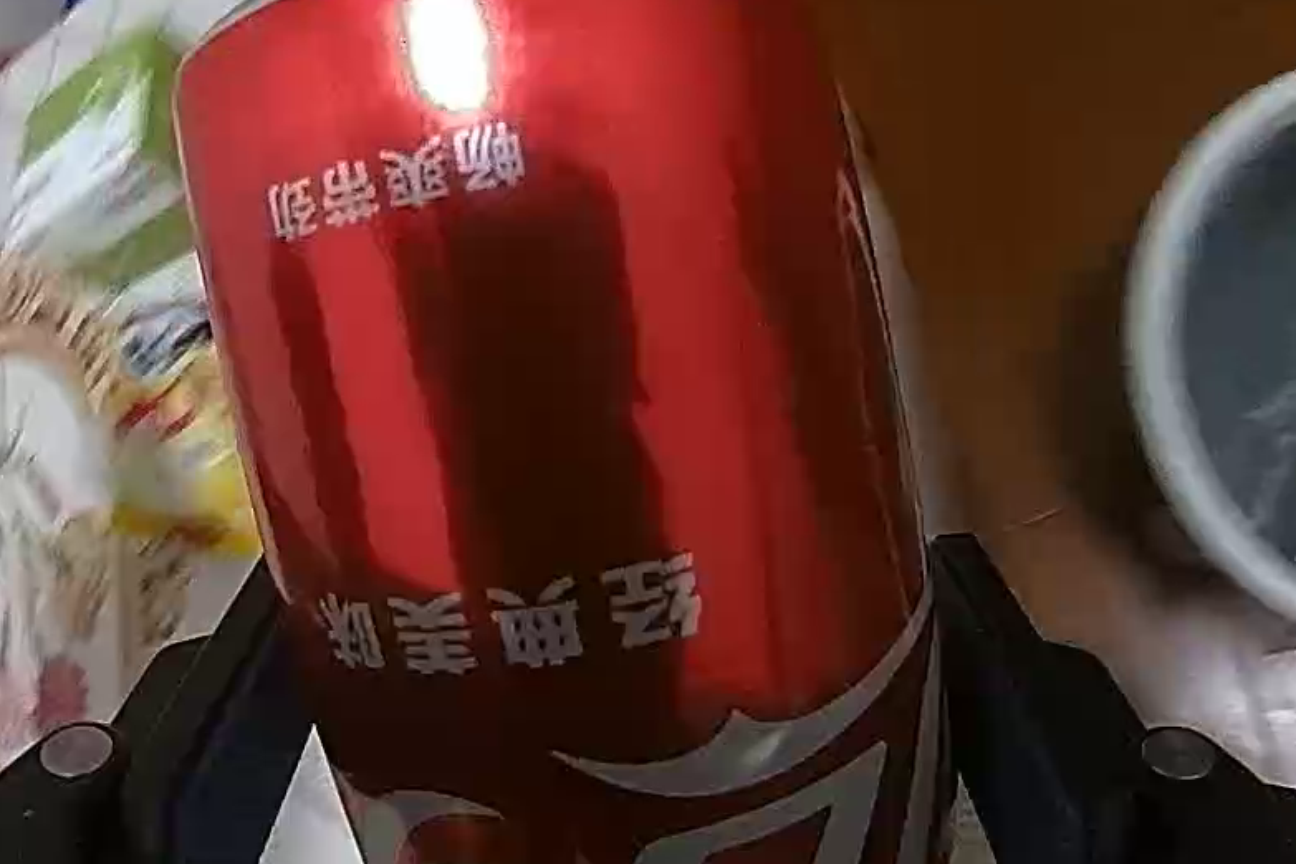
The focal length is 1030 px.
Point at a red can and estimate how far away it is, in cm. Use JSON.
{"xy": [517, 163], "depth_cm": 7.8}
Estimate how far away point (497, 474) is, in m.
0.079
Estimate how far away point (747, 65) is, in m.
0.085
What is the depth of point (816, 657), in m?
0.083
